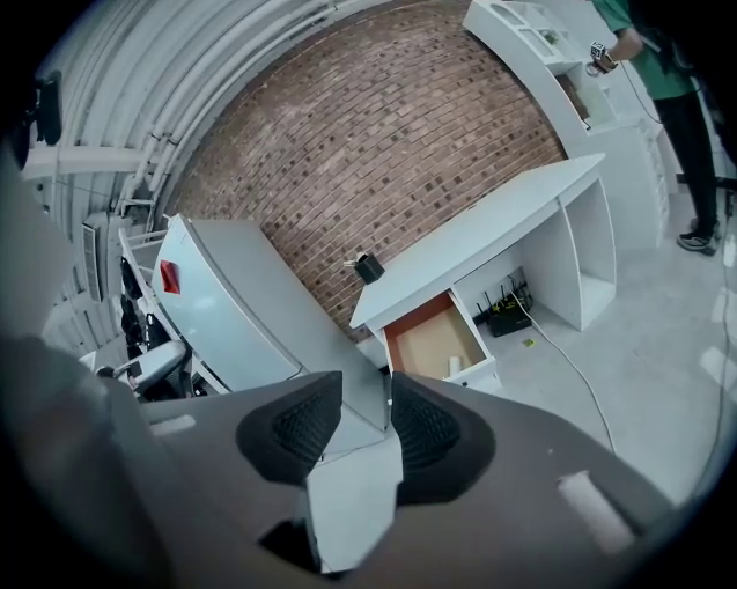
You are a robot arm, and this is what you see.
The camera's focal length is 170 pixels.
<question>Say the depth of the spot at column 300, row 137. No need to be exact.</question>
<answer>I'd estimate 32 inches.</answer>
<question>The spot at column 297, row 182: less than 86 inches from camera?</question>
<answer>yes</answer>
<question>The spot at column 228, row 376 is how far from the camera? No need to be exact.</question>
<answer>It's roughly 29 inches from the lens.</answer>
